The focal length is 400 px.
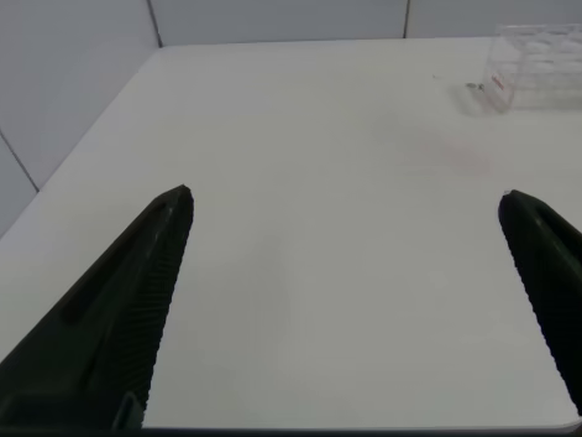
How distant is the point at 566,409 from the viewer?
0.665 feet

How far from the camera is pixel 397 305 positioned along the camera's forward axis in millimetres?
258

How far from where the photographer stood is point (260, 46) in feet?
1.988

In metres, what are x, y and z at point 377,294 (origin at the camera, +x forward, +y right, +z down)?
(0.265, 0.058, 0.050)

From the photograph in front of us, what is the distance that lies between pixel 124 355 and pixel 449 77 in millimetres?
523

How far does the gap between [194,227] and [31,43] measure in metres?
0.228

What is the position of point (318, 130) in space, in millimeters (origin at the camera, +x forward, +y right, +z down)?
(423, 30, -93)

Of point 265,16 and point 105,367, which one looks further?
point 265,16

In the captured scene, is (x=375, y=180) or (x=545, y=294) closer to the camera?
(x=545, y=294)

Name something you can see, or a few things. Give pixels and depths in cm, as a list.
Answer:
- rack [550, 67]: 44.3 cm

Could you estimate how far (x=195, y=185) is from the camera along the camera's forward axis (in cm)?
36.6

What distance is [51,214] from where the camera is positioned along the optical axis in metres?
0.347

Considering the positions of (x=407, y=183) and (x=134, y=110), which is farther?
(x=134, y=110)

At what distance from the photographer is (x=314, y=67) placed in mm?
538

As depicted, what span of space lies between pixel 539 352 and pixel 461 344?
1.75 inches

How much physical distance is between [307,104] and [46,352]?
0.433 meters

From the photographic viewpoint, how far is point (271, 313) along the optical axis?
0.260m

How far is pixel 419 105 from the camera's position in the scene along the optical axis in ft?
1.471
